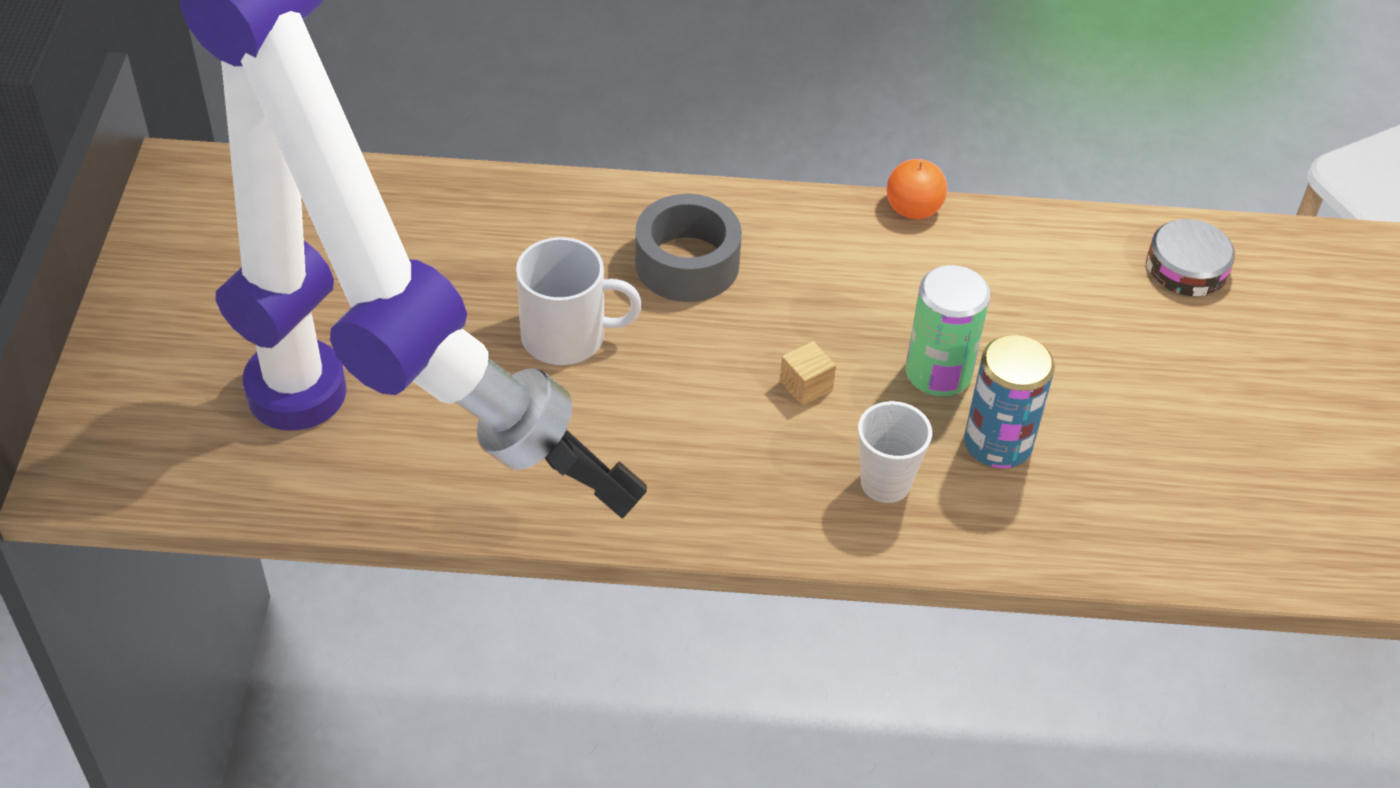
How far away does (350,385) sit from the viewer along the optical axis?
1.775 m

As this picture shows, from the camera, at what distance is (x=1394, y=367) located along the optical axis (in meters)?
1.831

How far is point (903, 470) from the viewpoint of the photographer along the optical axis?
1.656 metres

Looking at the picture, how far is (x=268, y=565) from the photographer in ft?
8.935

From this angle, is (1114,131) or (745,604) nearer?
(745,604)

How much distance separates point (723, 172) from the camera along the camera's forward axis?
329.8cm

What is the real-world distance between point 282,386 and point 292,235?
19.8cm

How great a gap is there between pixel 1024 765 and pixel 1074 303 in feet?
2.980

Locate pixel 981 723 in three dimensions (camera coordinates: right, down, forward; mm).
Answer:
(395, 463, 2588)

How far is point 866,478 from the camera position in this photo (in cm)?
168.8

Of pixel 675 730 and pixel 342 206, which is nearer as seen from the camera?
pixel 342 206

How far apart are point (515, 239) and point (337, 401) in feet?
0.920

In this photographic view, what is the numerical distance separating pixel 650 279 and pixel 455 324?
0.476 meters

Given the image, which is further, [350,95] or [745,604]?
[350,95]

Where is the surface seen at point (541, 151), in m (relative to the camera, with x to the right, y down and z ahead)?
(-0.285, -0.436, 3.318)

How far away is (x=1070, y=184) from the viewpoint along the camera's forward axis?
3.305 m

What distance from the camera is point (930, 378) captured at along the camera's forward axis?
69.56 inches
